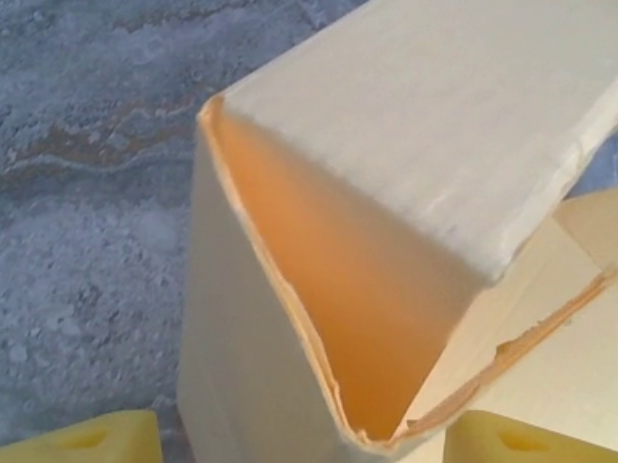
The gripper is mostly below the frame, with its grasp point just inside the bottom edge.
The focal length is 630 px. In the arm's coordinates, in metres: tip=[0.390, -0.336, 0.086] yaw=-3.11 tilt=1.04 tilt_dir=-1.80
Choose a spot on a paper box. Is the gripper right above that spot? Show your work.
Paper box: pixel (413, 144)
Where the gripper would land: (301, 445)
Offset right in the picture: about -0.006 m, ignoring height (the point only appears right of the landing spot because of the viewpoint)
Offset up in the picture: about 0.024 m
Picture right, in the arm's axes = (cos(yaw), sin(yaw)) = (cos(-3.11), sin(-3.11)) = (-1.000, -0.032)
Picture up, in the arm's axes = (-sin(yaw), cos(yaw)) = (0.032, -1.000)
Move = offset right * picture right + offset up * picture up = -0.006 * (-1.000, -0.032) + 0.024 * (0.032, -1.000) = (0.007, -0.024) m
Target = tip + move = (0.390, -0.336) + (0.007, -0.024) = (0.397, -0.360) m
Distance to move = sqrt(0.007^2 + (-0.024)^2) = 0.025 m
Lined up (within 0.02 m)? 0.025 >= 0.02, so no
